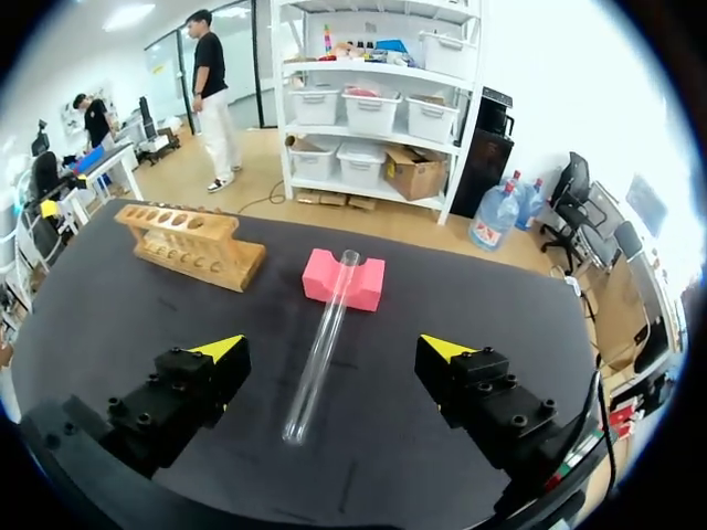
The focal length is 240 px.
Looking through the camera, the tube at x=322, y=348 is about 214 mm away.
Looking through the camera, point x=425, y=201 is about 1466 mm away.
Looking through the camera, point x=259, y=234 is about 323 mm away.
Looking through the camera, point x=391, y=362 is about 206 mm away.
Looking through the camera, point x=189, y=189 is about 1897 mm away.
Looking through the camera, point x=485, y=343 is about 213 mm away.
